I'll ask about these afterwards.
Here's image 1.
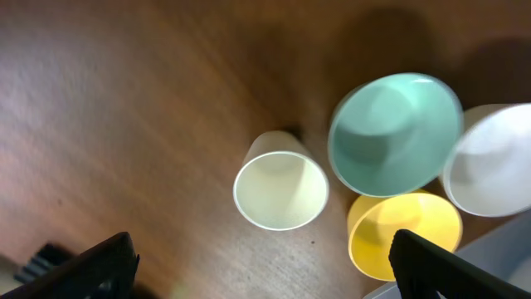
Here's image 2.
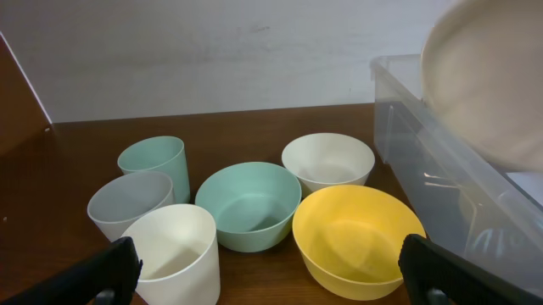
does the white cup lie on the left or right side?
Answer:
Left.
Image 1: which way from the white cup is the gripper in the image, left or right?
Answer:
Left.
